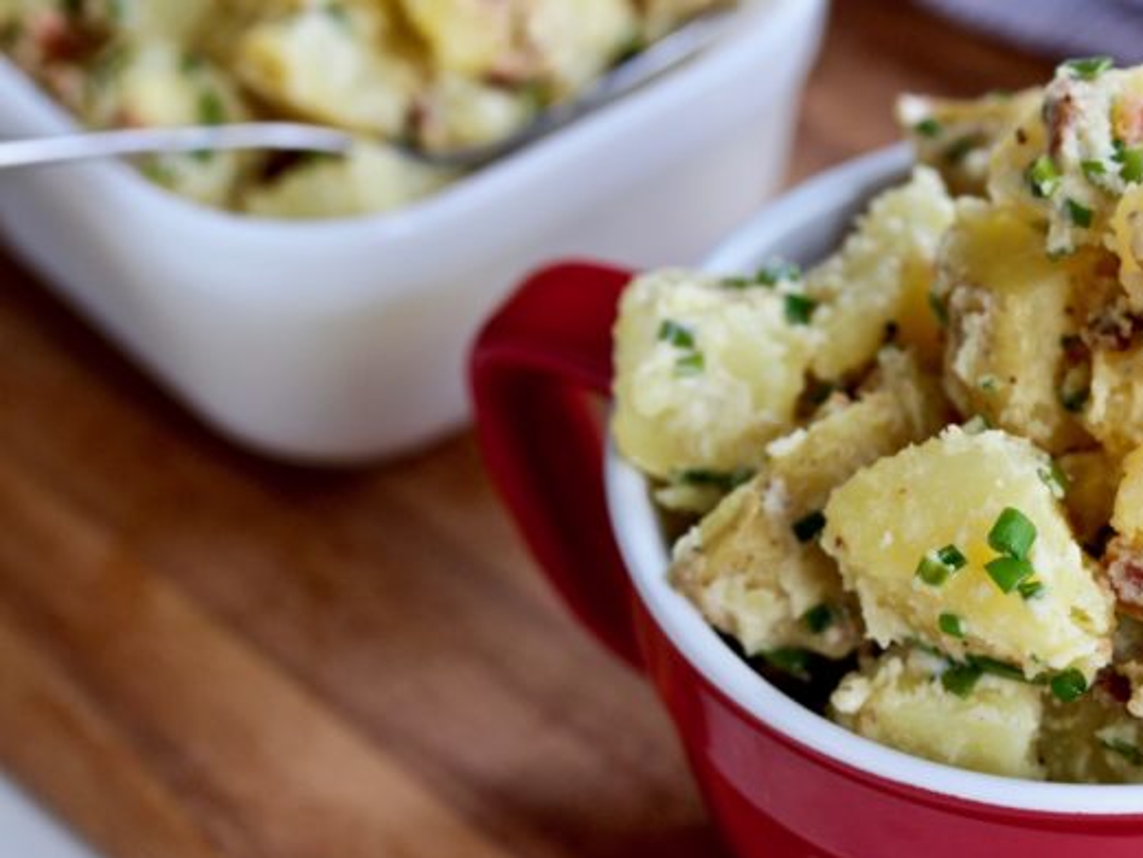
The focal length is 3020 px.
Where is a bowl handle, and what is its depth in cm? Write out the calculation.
Position in the image: (558, 435)
Edge pixels: (536, 277), (602, 641)
Size in the image = sqrt((602 - 536)^2 + (641 - 277)^2) = 370 px
Physical size: about 4.9 cm
Depth = focal length * physical size / size in the image = 3020 * 4.9 / 370 = 40.0 cm
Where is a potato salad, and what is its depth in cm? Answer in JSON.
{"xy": [1106, 442], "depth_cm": 34.2}
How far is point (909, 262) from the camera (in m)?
0.372
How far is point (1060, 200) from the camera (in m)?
0.339
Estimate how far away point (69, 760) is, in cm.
43.6
